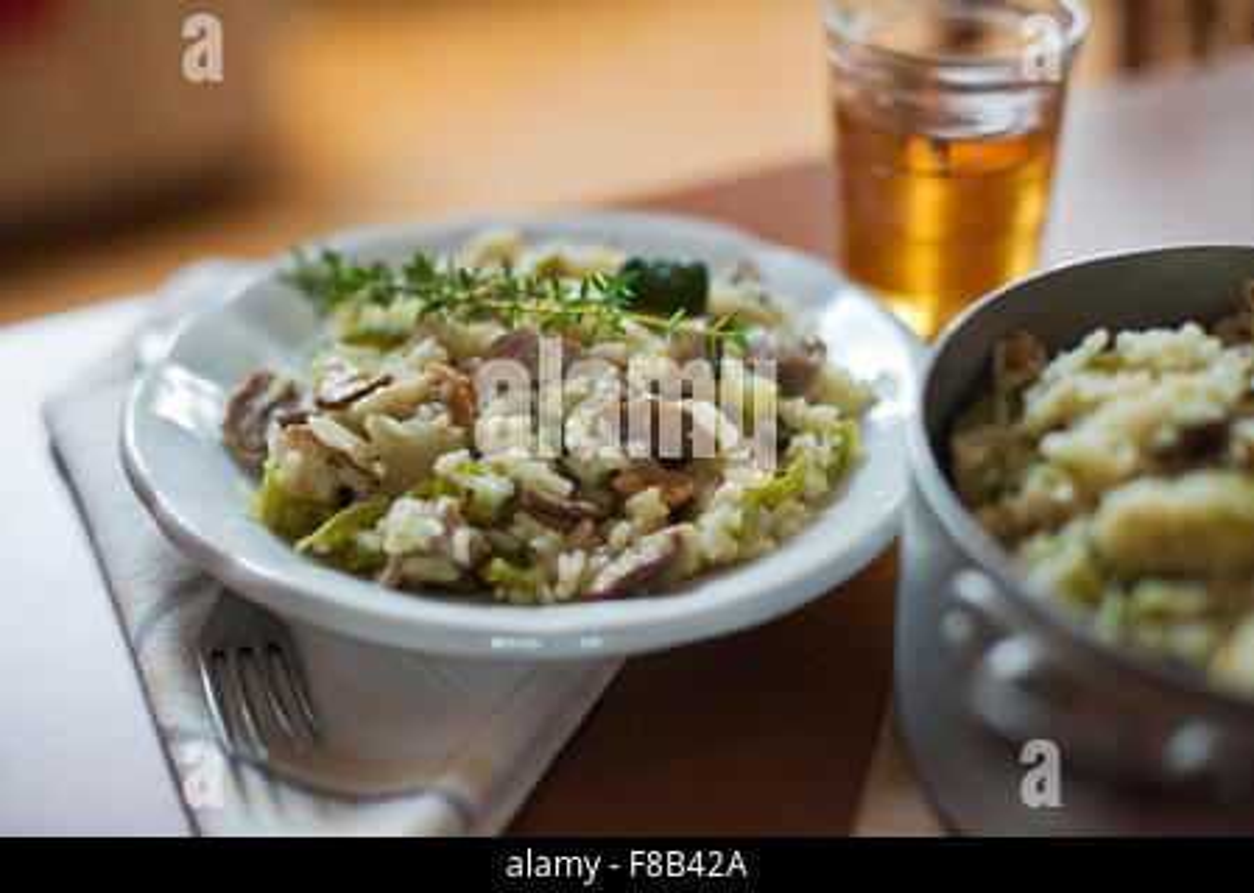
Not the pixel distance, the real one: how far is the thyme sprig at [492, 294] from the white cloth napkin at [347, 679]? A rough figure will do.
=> 15 cm
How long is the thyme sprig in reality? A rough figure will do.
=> 15 cm
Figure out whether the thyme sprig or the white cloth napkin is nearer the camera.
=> the white cloth napkin
